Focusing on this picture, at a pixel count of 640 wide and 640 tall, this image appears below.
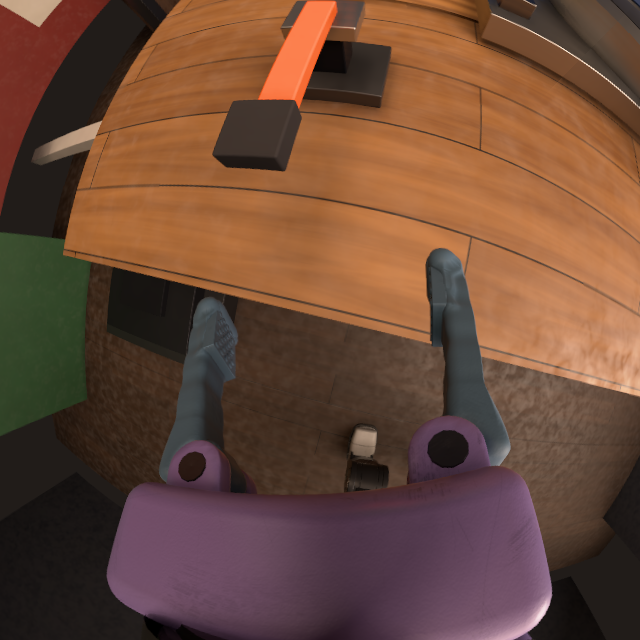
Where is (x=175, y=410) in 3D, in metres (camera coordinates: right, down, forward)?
(-0.716, 0.448, 1.185)

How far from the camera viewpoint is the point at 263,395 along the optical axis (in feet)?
3.624

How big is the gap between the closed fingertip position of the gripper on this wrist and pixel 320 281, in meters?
0.143

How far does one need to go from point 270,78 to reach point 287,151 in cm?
7.5

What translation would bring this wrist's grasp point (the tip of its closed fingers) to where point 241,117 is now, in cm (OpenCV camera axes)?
(-5.1, -11.4, 0.0)

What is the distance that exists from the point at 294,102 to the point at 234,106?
0.041 meters

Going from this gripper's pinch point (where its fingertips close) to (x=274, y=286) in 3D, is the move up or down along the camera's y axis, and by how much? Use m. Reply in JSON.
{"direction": "up", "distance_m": 0.023}

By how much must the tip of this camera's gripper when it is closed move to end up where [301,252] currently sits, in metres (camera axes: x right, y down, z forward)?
(-0.021, -0.057, 0.140)

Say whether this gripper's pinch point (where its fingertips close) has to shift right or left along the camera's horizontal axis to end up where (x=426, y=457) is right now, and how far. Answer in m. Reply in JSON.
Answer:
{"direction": "right", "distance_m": 0.021}

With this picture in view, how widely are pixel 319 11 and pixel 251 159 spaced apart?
7.03 inches

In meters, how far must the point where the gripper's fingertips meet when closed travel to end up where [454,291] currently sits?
0.063

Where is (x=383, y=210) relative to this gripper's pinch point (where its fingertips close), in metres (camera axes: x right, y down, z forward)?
(0.063, -0.099, 0.124)

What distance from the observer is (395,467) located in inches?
41.65

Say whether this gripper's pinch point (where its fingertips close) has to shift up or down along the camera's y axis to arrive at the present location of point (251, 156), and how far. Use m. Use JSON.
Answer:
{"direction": "up", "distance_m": 0.083}

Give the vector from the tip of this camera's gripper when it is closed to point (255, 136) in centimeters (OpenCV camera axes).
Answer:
(-4.0, -9.6, 0.0)

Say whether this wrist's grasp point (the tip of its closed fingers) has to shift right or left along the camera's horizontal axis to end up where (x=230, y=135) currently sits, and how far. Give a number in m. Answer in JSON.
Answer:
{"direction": "left", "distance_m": 0.057}

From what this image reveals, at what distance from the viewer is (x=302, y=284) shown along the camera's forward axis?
279 mm

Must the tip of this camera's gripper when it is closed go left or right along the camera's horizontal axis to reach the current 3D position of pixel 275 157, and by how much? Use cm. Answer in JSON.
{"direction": "left", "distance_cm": 2.7}

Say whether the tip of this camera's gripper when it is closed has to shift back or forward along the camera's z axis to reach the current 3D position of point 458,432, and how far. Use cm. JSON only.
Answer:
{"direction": "back", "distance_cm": 8.3}

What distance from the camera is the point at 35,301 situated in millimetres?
854
